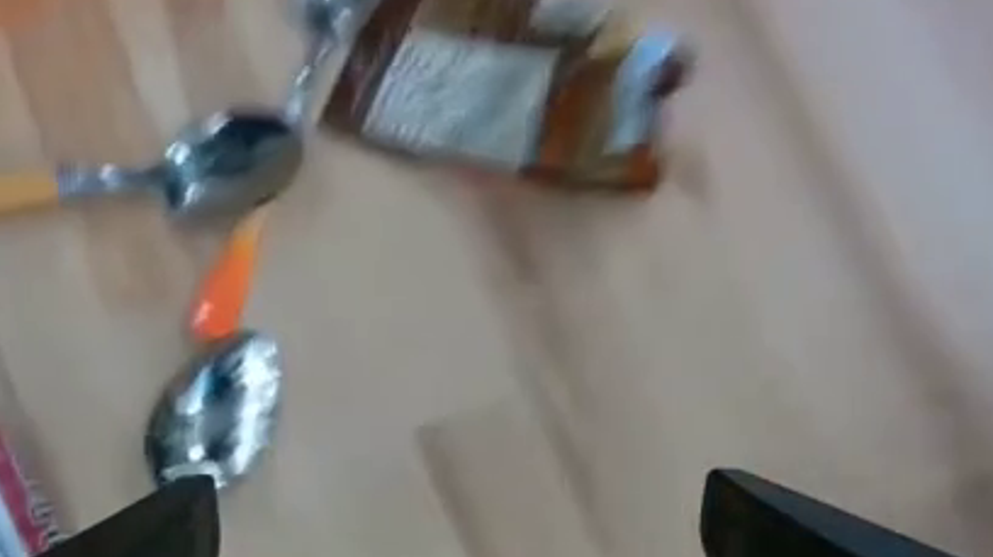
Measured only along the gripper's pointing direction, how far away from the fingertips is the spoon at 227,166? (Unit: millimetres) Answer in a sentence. To be level with the spoon at 227,166, the gripper must still advance 187 mm.
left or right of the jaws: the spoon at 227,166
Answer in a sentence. To line up with the spoon at 227,166, the gripper must shift left.
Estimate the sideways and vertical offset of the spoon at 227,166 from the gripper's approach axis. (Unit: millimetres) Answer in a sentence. The sideways and vertical offset from the gripper's axis to the spoon at 227,166 is 72 mm left and 29 mm up.
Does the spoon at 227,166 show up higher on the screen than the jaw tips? Yes.
